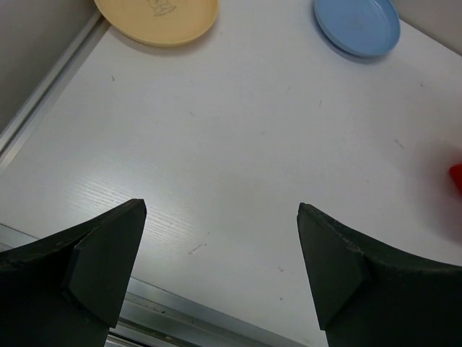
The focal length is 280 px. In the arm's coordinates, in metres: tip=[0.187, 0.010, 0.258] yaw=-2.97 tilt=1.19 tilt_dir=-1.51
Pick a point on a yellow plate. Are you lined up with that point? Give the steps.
Yellow plate: pixel (164, 23)
Going straight down, the gripper lands at: (177, 239)
Error right in the picture ~ -0.043 m
Error up in the picture ~ 0.343 m
Picture right, in the arm's axes = (cos(yaw), sin(yaw)) = (cos(-2.97), sin(-2.97)) = (-0.985, -0.171)
Picture up, in the arm's axes = (-sin(yaw), cos(yaw)) = (0.171, -0.985)
Move = error right * picture right + error up * picture up = -0.043 * (-0.985, -0.171) + 0.343 * (0.171, -0.985) = (0.101, -0.331) m
New position = tip + move = (0.187, 0.010) + (0.101, -0.331) = (0.288, -0.321) m
Distance to move = sqrt(0.101**2 + (-0.331)**2) = 0.346 m
Lined up (within 0.02 m)? 0.346 >= 0.02, so no
